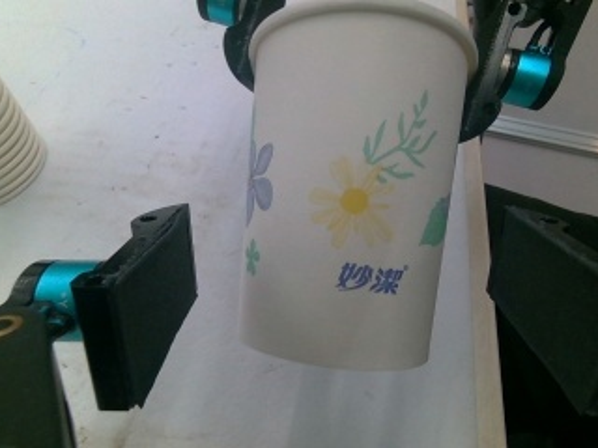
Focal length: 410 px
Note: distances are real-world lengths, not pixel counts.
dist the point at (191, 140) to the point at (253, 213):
18 cm
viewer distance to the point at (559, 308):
8 cm
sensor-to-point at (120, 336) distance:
7 cm
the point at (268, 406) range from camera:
17 cm
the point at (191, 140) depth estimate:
27 cm
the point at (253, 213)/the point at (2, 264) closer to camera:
The point at (253, 213)
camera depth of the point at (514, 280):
9 cm
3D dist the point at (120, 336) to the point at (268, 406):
12 cm
